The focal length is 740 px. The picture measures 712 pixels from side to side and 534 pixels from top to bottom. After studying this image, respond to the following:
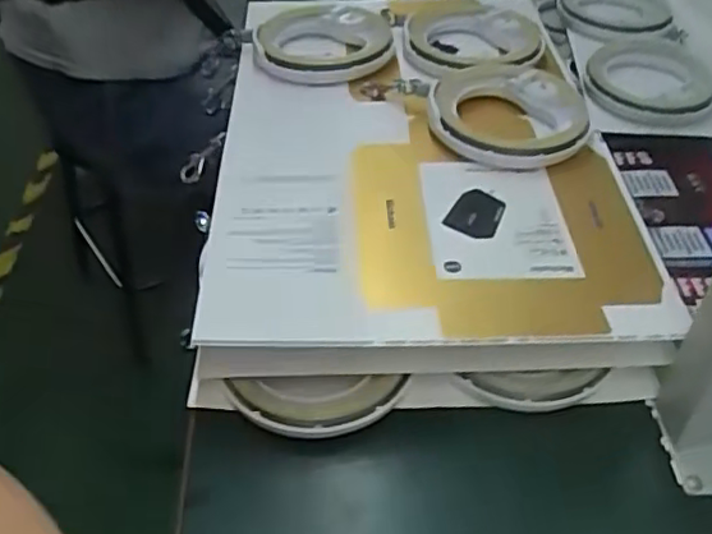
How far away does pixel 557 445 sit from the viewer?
45.3 cm

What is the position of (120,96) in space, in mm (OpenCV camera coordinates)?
(-336, -244, 1070)

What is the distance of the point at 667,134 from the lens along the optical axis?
0.707 meters

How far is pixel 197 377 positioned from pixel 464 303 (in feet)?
0.596

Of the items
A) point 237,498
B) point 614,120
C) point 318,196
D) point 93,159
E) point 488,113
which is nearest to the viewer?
point 237,498

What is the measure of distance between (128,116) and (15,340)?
0.785 meters

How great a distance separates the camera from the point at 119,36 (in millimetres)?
1022

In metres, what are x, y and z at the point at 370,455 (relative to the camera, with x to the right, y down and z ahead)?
(0.009, 0.116, 0.452)

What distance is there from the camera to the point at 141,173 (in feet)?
3.830

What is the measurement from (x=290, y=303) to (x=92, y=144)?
2.664 feet

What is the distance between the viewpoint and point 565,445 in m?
0.452

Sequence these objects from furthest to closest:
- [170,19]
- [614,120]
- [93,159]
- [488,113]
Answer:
[93,159]
[170,19]
[614,120]
[488,113]

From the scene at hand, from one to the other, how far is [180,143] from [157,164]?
0.284 feet

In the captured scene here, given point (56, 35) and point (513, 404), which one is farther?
point (56, 35)

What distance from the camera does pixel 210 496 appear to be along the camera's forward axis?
0.441m

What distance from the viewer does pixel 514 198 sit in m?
0.546

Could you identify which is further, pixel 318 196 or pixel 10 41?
pixel 10 41

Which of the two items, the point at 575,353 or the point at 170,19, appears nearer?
the point at 575,353

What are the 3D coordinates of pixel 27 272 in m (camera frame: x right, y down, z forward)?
(-0.730, 0.013, 1.670)

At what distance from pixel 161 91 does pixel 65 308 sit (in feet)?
2.400

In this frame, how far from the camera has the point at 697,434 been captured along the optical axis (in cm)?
43.7

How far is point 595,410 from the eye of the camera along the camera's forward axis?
1.537 ft

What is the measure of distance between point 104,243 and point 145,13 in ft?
1.915
